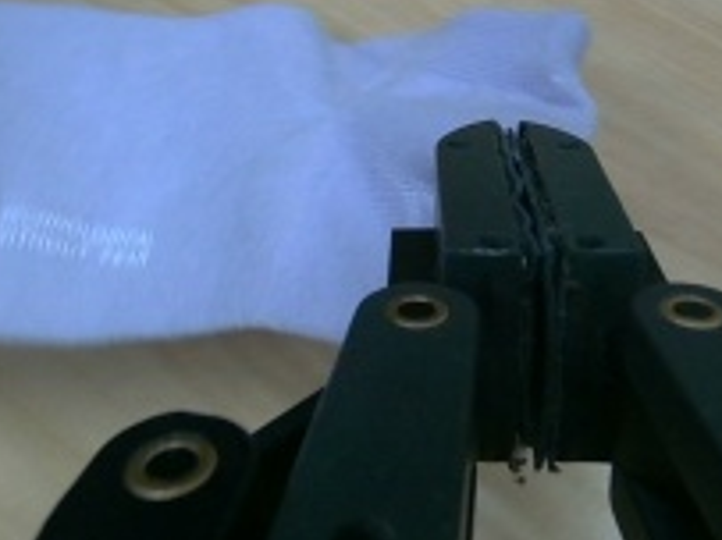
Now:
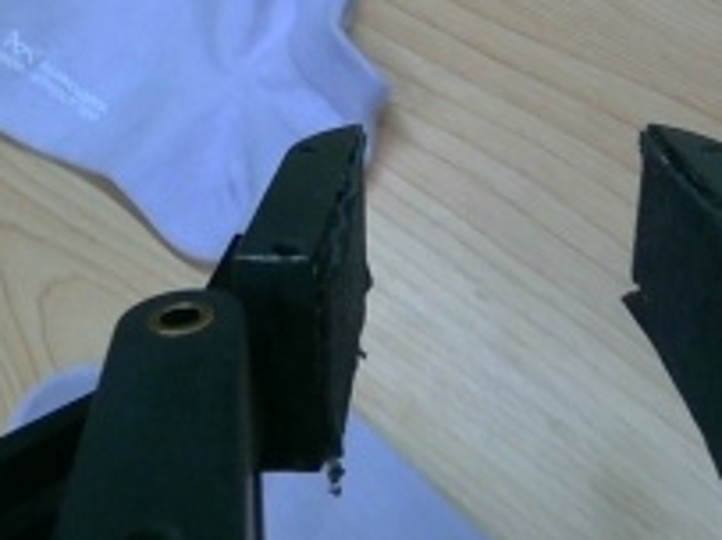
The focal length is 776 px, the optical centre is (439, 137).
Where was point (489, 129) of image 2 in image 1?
hidden
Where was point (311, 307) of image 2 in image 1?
on the gripper
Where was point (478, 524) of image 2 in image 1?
out of view
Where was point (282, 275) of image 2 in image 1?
on the gripper
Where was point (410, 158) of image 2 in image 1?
hidden
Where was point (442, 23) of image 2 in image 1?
hidden
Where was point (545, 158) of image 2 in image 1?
hidden
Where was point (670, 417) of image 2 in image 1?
out of view
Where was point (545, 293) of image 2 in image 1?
out of view
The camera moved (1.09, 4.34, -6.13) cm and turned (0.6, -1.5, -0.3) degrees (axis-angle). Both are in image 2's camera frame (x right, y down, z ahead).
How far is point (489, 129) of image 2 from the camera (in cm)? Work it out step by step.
Match in image 1: hidden, so can't triangulate
Estimated depth: about 20.0 cm
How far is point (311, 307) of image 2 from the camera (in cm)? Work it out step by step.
Match in image 1: it moves with the camera, so can't triangulate
Estimated depth: about 7.2 cm
